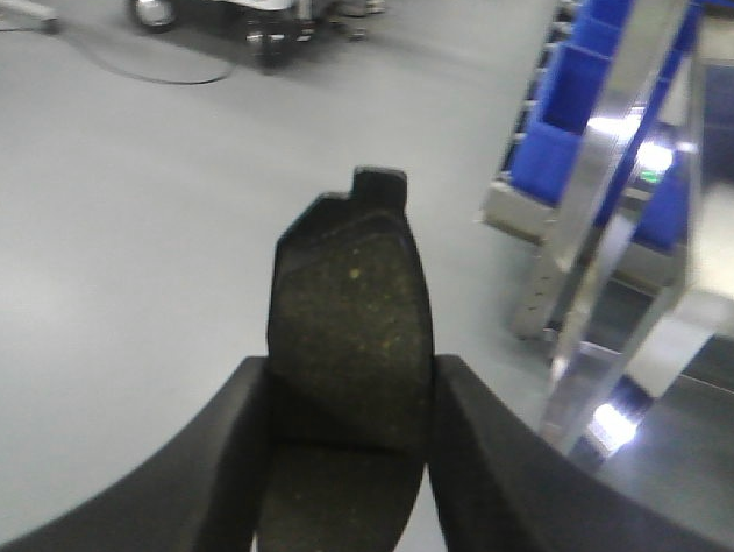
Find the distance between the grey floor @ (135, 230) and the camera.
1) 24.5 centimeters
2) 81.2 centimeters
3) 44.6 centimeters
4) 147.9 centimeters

4) 147.9 centimeters

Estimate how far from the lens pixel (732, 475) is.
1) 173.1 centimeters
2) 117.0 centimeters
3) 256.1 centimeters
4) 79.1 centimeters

2) 117.0 centimeters

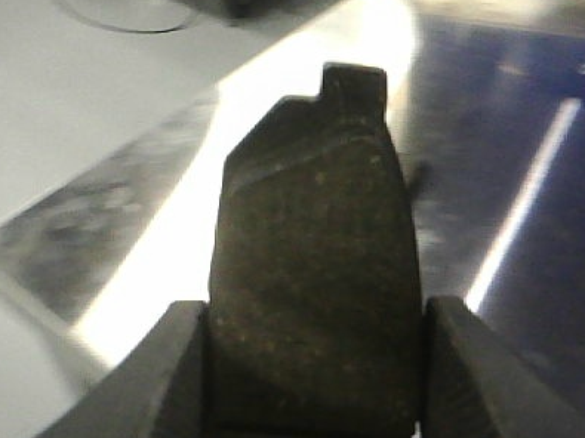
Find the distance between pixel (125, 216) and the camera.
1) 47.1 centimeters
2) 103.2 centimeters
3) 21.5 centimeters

1) 47.1 centimeters

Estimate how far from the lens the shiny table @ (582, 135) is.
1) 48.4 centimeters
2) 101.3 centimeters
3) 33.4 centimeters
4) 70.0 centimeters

1) 48.4 centimeters

